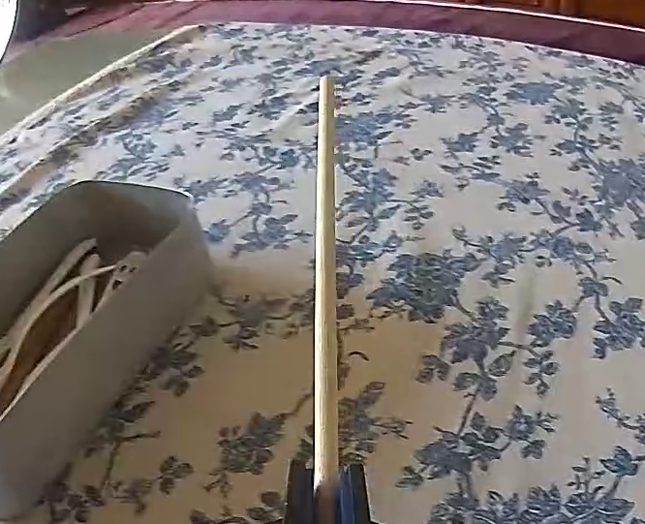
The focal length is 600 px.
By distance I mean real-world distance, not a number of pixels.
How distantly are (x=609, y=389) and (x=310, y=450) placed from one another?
150 millimetres

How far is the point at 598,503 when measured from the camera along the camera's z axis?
0.723 feet

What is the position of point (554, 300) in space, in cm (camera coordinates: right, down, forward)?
(13.1, 2.0, 32.0)

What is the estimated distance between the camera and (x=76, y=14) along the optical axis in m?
1.787

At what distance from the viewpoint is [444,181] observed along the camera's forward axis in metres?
0.424

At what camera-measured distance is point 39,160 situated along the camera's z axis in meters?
0.549

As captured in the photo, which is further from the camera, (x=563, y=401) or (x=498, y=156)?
(x=498, y=156)

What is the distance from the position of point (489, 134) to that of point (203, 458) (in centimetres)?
35.3

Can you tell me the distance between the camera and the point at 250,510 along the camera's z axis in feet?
0.792

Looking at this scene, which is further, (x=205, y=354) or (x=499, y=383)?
(x=205, y=354)

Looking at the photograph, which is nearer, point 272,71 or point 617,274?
point 617,274

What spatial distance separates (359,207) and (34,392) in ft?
0.818

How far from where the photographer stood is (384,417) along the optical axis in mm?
272

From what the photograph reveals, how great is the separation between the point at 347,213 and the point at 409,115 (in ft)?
0.530

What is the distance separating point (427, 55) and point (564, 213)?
33.5 centimetres

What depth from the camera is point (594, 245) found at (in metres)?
0.355

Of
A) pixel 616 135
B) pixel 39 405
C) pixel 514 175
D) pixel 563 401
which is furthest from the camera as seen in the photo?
pixel 616 135

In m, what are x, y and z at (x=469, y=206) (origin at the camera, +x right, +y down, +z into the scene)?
(0.100, -0.039, 0.400)

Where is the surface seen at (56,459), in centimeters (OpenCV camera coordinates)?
(-13.0, 9.3, 25.8)

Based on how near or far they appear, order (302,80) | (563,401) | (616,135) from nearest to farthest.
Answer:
(563,401) → (616,135) → (302,80)

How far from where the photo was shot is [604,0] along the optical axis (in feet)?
3.592

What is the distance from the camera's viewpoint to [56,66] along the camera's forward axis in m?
0.858

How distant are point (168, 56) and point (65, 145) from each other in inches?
9.32
